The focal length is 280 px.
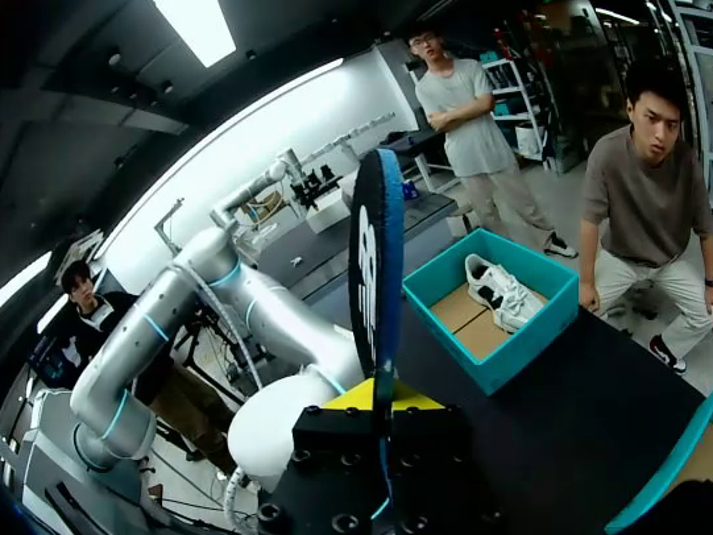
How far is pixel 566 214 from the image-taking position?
192.6 centimetres

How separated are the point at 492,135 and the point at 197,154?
14.793ft

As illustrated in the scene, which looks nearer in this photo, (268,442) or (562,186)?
(268,442)

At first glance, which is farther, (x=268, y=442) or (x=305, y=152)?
(x=305, y=152)

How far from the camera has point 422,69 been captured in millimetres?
4001

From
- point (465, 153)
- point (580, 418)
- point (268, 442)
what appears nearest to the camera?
point (268, 442)

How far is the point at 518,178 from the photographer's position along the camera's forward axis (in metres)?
1.407

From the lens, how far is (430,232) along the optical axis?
1.383 meters

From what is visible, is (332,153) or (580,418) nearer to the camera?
(580,418)

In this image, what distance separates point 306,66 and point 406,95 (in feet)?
5.994

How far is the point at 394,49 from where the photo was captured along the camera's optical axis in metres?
3.843

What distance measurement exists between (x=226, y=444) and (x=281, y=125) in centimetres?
446.4

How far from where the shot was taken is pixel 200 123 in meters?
3.633

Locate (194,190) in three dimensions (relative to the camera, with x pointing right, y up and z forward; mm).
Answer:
(-2825, 1337, 4074)

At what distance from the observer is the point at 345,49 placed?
373.1 centimetres

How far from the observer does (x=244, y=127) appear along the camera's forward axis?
156.18 inches

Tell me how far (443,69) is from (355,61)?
149.35 inches

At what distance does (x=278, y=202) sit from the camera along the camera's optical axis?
4.343 metres

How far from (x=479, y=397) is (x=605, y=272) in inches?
31.59

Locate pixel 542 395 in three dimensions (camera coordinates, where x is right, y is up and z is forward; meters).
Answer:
(0.372, -0.262, 0.425)

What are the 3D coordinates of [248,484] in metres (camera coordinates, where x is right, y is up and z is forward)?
(-0.780, -1.434, 1.337)

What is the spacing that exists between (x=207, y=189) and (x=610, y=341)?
16.756 ft

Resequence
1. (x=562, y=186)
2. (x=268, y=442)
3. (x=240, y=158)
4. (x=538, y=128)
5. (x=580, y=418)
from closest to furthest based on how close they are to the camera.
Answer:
1. (x=268, y=442)
2. (x=580, y=418)
3. (x=562, y=186)
4. (x=538, y=128)
5. (x=240, y=158)
